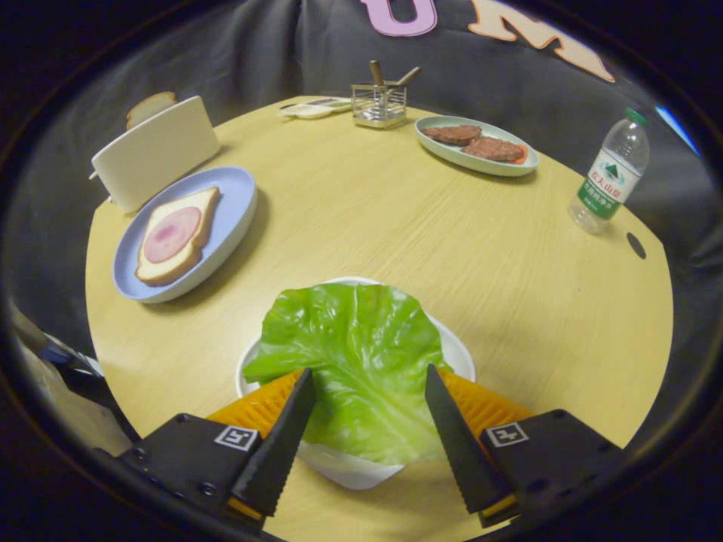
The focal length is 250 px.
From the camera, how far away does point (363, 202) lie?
25.4 cm

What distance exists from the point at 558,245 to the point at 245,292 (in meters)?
0.316

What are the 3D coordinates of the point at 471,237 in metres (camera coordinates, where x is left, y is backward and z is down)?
(-0.103, -0.215, -0.037)

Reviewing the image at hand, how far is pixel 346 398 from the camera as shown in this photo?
126 mm

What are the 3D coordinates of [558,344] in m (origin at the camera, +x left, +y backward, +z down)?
(-0.159, -0.145, 0.067)

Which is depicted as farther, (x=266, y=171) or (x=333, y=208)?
(x=266, y=171)

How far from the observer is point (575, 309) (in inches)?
6.25

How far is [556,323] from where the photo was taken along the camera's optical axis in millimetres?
155

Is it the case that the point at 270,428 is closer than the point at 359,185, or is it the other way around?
the point at 270,428

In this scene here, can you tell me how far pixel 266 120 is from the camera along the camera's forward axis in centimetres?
47.4

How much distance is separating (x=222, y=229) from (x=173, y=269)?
72mm

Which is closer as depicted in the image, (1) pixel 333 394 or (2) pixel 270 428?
(2) pixel 270 428

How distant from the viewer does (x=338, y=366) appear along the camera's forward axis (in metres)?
0.137

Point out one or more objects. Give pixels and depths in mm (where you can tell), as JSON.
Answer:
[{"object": "blue plate", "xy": [234, 214], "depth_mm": 239}, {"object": "bread slice", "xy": [176, 237], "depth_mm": 209}, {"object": "white tray", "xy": [346, 470]}, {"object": "toaster", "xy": [154, 154]}, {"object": "worktop", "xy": [413, 226], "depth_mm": 228}]

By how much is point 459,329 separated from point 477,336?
0.016 m

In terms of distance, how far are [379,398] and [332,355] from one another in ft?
0.133

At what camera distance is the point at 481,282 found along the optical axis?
186 mm

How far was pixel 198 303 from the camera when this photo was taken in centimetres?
19.7
